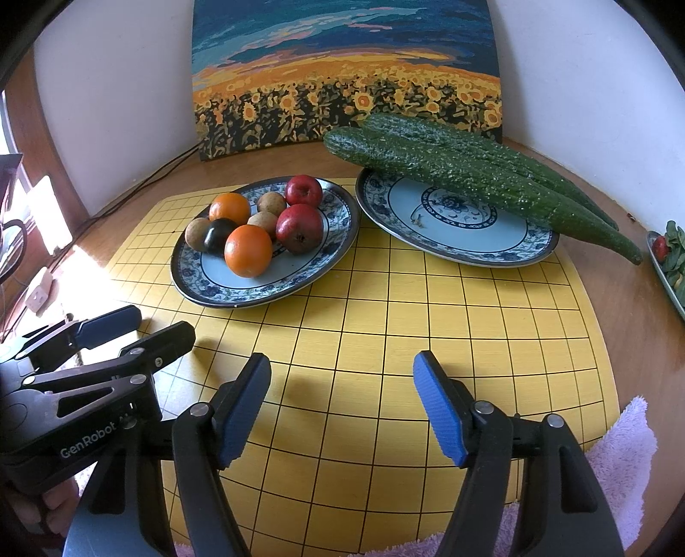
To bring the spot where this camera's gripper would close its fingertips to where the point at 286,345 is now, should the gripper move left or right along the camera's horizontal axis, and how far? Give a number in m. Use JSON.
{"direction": "left", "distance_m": 0.032}

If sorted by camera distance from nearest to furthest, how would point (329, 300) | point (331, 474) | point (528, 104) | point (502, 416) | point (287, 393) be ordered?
point (502, 416)
point (331, 474)
point (287, 393)
point (329, 300)
point (528, 104)

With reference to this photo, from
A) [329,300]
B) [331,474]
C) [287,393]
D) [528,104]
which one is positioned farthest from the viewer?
[528,104]

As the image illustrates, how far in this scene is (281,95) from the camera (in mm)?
304

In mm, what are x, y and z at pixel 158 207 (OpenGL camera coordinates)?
(-242, 105, -272)

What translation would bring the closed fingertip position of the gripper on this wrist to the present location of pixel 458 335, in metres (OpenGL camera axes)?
(0.061, 0.010, -0.003)

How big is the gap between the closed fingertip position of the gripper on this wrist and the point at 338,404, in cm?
2.3

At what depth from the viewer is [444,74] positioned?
26.7cm

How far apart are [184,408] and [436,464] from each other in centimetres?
13.1

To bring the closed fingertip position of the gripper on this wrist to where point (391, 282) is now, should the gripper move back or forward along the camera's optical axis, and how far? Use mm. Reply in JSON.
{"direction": "forward", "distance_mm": 30}

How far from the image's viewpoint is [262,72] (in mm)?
282

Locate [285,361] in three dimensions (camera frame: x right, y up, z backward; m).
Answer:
(-0.030, -0.039, -0.131)

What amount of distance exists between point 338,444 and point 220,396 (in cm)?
5.7

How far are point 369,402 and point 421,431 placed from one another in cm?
2.9

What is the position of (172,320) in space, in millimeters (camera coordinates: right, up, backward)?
(-118, -23, -154)

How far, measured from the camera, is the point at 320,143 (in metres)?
0.338

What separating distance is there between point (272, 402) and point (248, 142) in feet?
1.241

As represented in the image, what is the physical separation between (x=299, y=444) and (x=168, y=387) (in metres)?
0.086

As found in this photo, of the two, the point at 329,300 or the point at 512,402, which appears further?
the point at 329,300

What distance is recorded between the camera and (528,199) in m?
0.141

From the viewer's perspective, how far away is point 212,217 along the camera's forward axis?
0.180 meters

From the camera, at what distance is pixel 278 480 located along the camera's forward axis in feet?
0.302

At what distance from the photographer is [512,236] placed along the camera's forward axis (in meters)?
0.170

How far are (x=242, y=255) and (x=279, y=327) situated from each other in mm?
48

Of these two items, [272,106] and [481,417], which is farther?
[272,106]

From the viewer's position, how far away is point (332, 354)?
0.133 meters

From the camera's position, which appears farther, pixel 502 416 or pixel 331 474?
pixel 331 474
